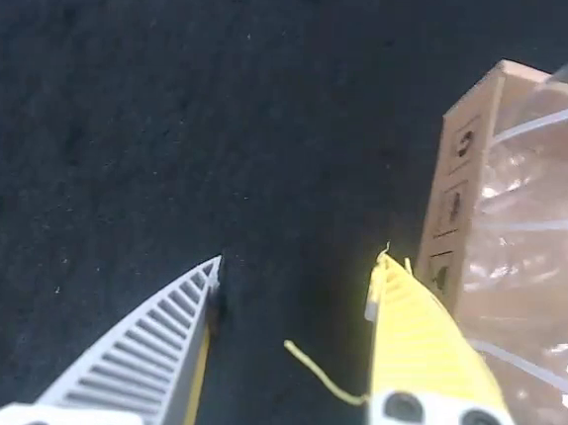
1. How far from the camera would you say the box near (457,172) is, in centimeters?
20.7 cm
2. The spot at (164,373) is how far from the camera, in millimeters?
90 mm
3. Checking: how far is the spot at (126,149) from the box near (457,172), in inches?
6.1 in
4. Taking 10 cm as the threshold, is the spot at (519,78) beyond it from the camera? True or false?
True
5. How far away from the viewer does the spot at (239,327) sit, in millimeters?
202 mm
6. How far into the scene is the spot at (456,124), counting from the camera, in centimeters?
22.3 cm
